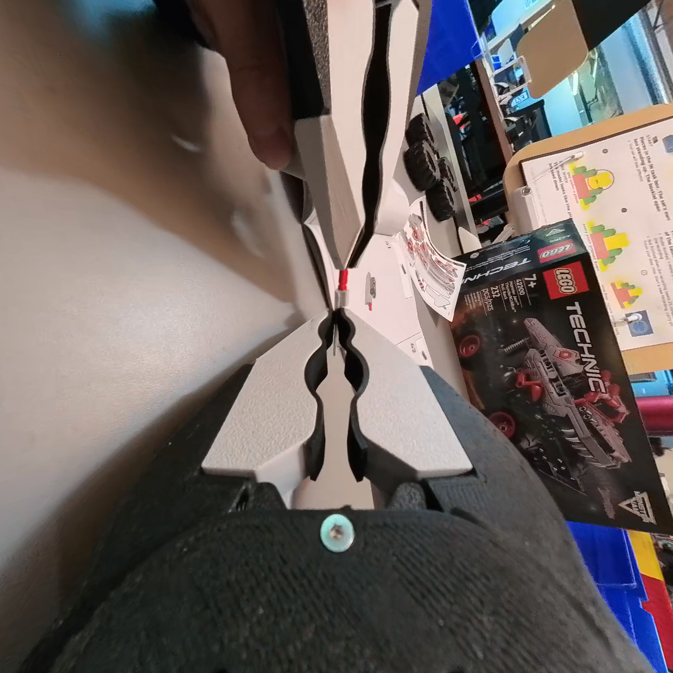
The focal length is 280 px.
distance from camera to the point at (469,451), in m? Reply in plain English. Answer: The estimated depth of the point at (469,451) from the camera is 0.068 metres.
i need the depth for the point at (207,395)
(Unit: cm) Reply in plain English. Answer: The distance from the camera to the point at (207,395) is 11.3 centimetres.
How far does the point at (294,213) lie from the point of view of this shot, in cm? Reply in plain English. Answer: The distance between the lens and the point at (294,213) is 17.8 centimetres.
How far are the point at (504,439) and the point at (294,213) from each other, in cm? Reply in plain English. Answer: Measured point to point, the point at (504,439) and the point at (294,213) are 16.4 centimetres apart.
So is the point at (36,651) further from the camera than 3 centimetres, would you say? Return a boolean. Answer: true
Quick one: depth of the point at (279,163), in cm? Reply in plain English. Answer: The camera is separated from the point at (279,163) by 11.8 centimetres.
